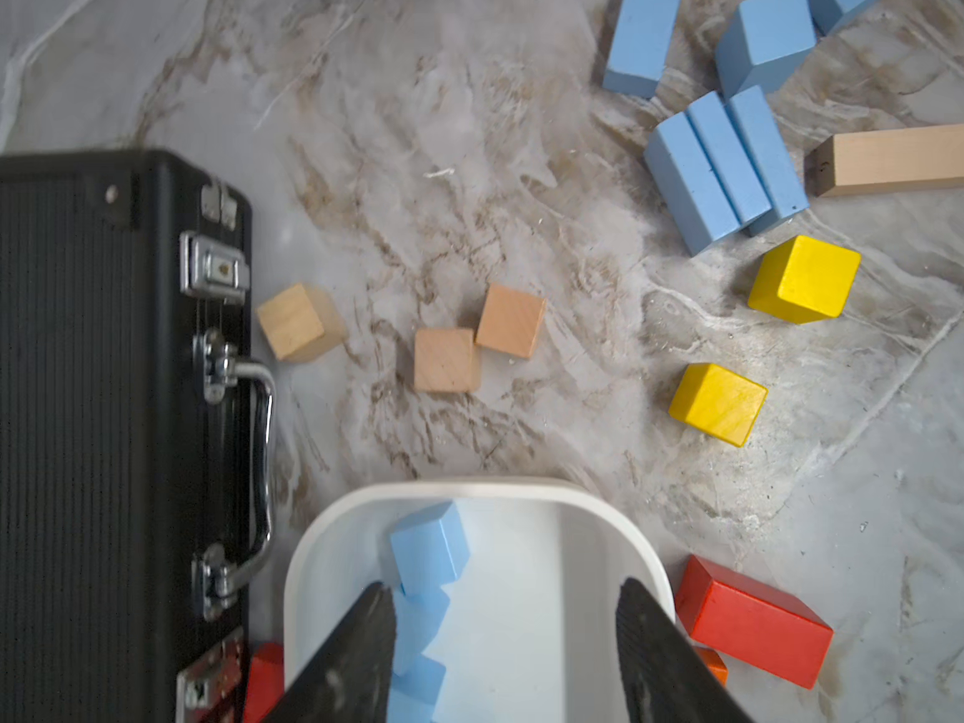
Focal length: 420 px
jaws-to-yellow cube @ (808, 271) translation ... Right: 13.9 centimetres, then up: 3.4 centimetres, then forward: 12.8 centimetres
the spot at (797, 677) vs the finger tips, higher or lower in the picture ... Lower
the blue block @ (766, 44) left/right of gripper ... Right
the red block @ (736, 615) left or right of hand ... Right
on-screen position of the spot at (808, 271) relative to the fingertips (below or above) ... Above
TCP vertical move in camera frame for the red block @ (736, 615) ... Down
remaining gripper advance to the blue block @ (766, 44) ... 17.8 centimetres
